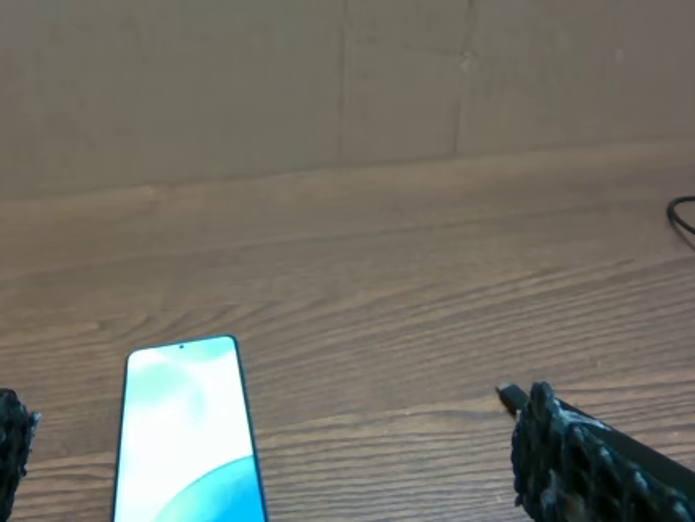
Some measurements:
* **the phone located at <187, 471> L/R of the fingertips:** left
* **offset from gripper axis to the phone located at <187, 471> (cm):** 4.7 to the left, then 15.8 down
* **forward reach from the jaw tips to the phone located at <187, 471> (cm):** 11.8
